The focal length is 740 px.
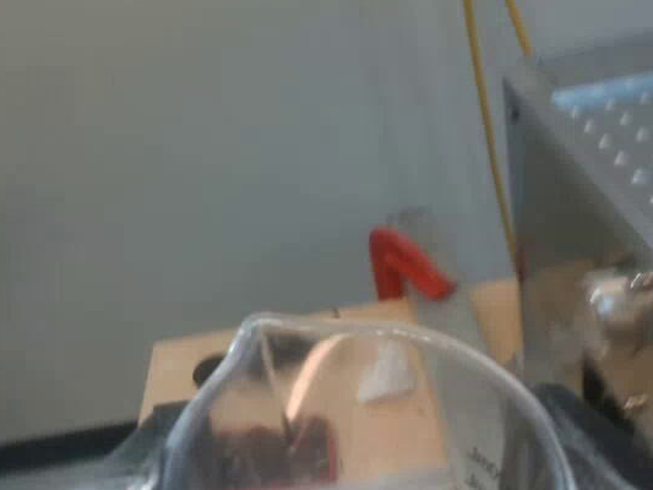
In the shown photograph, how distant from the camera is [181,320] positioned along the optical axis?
1.384 meters

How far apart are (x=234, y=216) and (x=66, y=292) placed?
1.138ft

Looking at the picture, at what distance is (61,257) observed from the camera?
128.9 centimetres

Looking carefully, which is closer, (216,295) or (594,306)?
(594,306)

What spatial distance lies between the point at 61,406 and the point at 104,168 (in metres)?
0.584

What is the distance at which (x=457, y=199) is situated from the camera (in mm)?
1258

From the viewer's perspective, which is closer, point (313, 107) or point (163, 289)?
point (313, 107)

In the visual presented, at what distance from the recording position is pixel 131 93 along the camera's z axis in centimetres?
111.4

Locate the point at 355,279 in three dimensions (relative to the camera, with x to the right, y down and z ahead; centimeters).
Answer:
(5.4, 6.4, 135.2)

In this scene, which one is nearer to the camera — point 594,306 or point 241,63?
point 594,306

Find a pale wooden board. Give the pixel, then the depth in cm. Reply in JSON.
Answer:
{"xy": [179, 366], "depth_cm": 72.4}

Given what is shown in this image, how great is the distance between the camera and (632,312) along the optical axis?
0.310m

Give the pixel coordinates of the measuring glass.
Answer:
[369, 373]

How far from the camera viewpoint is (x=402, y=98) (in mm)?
1141

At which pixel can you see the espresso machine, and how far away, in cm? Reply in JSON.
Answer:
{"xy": [614, 213], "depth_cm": 32.3}

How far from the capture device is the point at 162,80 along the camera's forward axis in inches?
43.51

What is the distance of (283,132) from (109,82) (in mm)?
264

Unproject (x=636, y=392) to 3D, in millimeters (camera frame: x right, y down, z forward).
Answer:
(139, 66, 333)

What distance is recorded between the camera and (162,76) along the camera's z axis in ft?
3.612

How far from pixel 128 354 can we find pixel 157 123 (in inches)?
19.83
